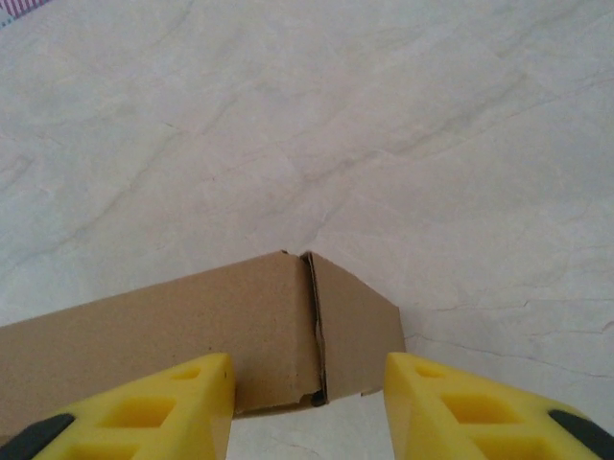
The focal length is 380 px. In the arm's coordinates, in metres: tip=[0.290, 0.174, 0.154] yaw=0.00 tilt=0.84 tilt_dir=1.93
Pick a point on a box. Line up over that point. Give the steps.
Box: at (308, 334)
Where the gripper would land: (317, 372)
Error right in the image ≈ -0.003 m
Error up in the image ≈ 0.010 m
Image right, in the arm's axes = (cos(yaw), sin(yaw)) = (cos(0.00), sin(0.00)) = (1.000, 0.000)
Image up, in the arm's axes = (-sin(yaw), cos(yaw)) = (0.000, 1.000)
Move = error right · image right + error up · image up = -0.003 · (1.000, 0.000) + 0.010 · (0.000, 1.000) = (-0.003, 0.010) m
Target = tip + move = (0.290, 0.174) + (-0.003, 0.010) = (0.287, 0.184) m
Distance to move = √((-0.003)² + 0.010²) = 0.010 m
Lined up to begin with (within 0.02 m)? 0.010 < 0.02, so yes
